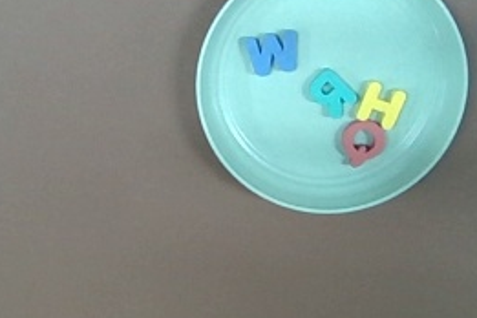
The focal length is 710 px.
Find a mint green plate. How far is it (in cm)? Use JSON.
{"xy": [370, 21], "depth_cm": 53.5}
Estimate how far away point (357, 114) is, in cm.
54.6
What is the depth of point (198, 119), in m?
0.567
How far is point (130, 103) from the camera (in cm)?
56.8
